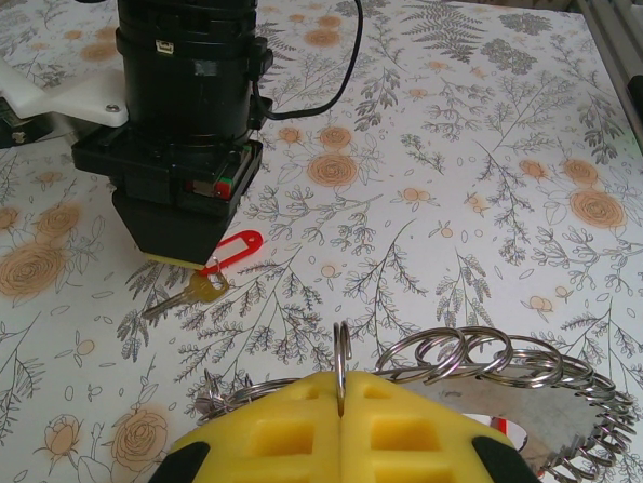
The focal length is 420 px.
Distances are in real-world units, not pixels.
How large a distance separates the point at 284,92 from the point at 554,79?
275 millimetres

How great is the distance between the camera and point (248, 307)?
0.850ft

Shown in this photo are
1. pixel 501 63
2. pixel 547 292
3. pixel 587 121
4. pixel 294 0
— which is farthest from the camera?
pixel 294 0

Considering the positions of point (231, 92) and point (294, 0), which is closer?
point (231, 92)

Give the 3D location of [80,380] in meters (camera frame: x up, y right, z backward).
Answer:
(-0.076, -0.131, -0.231)

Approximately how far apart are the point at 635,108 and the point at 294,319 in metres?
0.384

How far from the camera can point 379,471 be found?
0.190 feet

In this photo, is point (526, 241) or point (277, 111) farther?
point (277, 111)

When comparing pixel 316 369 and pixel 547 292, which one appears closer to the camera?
pixel 316 369

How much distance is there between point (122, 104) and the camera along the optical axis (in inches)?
7.68

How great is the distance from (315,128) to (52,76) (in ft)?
0.905

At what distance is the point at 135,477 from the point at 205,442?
0.575 ft

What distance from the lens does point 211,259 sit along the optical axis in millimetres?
280

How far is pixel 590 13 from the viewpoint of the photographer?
512 millimetres

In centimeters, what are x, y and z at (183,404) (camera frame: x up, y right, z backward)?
(-8.6, -7.3, -22.3)

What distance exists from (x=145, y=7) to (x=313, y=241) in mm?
170

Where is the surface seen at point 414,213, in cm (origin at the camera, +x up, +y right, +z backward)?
(2.1, 6.8, -30.6)

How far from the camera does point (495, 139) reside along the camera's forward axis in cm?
35.9

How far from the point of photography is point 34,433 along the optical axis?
8.46 inches

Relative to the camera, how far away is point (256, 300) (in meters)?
0.262

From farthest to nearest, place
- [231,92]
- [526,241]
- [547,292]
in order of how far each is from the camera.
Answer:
[526,241] → [547,292] → [231,92]

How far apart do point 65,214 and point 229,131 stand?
0.603 ft

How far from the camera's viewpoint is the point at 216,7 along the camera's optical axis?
0.160m
